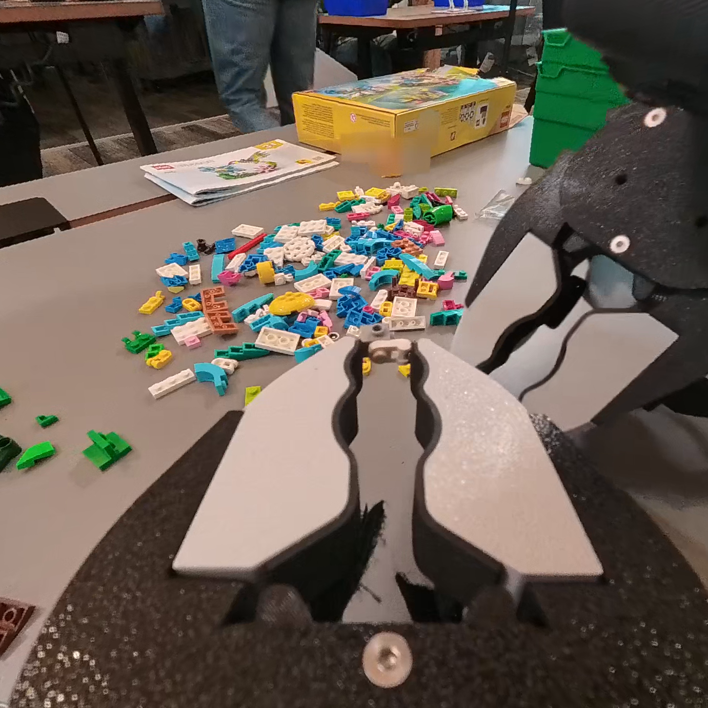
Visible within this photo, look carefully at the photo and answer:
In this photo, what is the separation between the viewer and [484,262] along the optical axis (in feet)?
0.589

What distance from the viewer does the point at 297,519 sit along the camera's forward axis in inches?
2.76

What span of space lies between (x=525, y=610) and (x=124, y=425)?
0.221 meters

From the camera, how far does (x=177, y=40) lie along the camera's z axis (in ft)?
11.295

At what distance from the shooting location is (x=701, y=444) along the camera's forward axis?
19.2 centimetres

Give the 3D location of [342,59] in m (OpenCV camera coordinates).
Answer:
(-0.055, -1.733, 2.552)

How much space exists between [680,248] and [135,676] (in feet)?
0.558

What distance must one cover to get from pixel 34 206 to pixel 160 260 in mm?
213

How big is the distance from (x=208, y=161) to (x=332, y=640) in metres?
0.598

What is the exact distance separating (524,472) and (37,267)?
0.418 metres

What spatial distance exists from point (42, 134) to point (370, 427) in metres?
4.216

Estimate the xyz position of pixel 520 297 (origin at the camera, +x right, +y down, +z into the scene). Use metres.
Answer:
(0.069, -0.023, 0.168)

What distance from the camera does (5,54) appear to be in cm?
124.9

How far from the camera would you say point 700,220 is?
0.415 ft

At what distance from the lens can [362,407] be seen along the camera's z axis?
22.5 centimetres

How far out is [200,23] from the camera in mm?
3507

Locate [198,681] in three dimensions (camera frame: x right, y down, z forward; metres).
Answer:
(-0.018, 0.038, 0.047)

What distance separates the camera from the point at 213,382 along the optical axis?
24.7 centimetres
